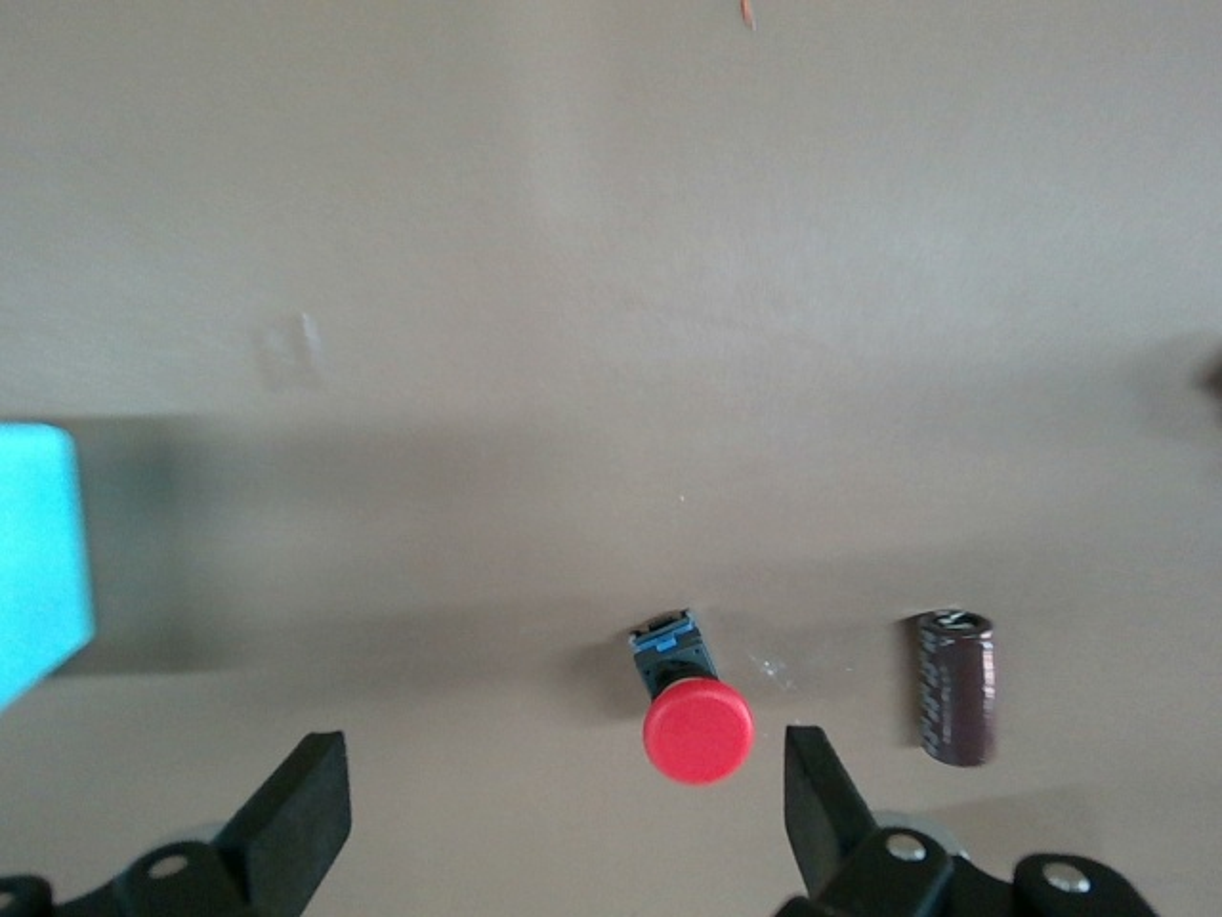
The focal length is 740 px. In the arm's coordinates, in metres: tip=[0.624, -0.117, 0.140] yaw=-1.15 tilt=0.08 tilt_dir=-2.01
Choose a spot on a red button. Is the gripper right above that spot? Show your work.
Red button: at (697, 725)
Where the gripper would land: (575, 559)
Gap right in the image: about 0.041 m
Gap up in the image: about -0.040 m
Image right, in the arm's axes = (cos(yaw), sin(yaw)) = (cos(-1.15), sin(-1.15)) = (0.408, -0.913)
Image up, in the arm's axes = (-sin(yaw), cos(yaw)) = (0.913, 0.408)
Move = gap right * image right + gap up * image up = 0.041 * (0.408, -0.913) + (-0.040) * (0.913, 0.408) = (-0.020, -0.054) m
Goal = tip + move = (0.624, -0.117) + (-0.020, -0.054) = (0.604, -0.171) m
Length of the move = sqrt((-0.020)^2 + (-0.054)^2) = 0.058 m
Lined up (within 0.02 m)? 0.058 >= 0.02, so no
